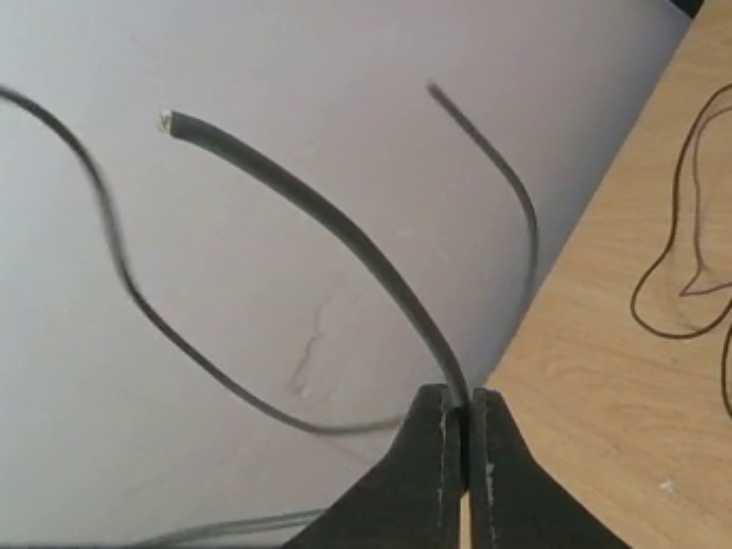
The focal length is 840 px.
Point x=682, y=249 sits 538 mm from the camera.
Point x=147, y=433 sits 728 mm from the camera.
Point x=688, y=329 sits 484 mm from the camera.
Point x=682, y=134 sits 625 mm from the camera.
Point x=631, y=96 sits 769 mm from the camera.
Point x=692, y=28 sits 707 mm from the camera.
